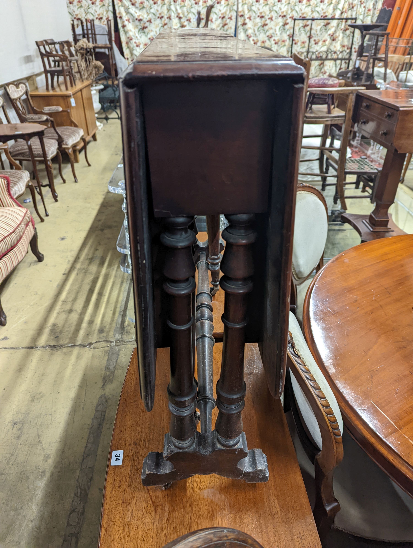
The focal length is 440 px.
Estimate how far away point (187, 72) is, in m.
0.568
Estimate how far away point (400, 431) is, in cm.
94.6
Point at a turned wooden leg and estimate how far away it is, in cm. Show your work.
Position in the image: (235, 325)
Edge pixels: (228, 445), (240, 215)
Size in the image = √((240 - 228)² + (445 - 215)²) = 230 px
Real size ≈ 41.3 cm
Depth = focal length · real size / size in the image = 440 · 41.3 / 230 = 79.0 cm
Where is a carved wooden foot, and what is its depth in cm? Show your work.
Position in the image: (205, 462)
Edge pixels: (143, 464), (265, 460)
Size in the image = √((265 - 143)² + (464 - 460)²) = 122 px
Real size ≈ 26.0 cm
Depth = focal length · real size / size in the image = 440 · 26.0 / 122 = 93.8 cm
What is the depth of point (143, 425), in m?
1.222
